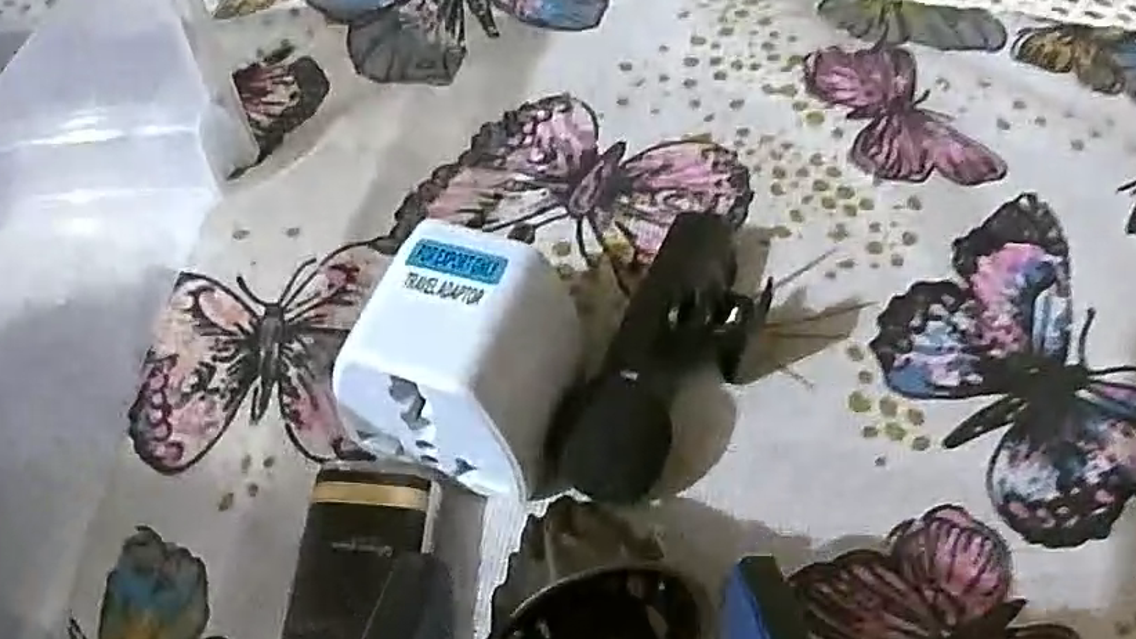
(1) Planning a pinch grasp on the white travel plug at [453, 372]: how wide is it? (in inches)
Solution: 1.4in
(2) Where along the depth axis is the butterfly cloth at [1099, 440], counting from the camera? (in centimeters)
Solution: 14.5cm
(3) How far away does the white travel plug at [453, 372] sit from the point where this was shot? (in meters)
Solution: 0.124m
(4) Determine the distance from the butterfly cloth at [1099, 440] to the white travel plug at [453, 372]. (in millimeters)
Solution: 123mm
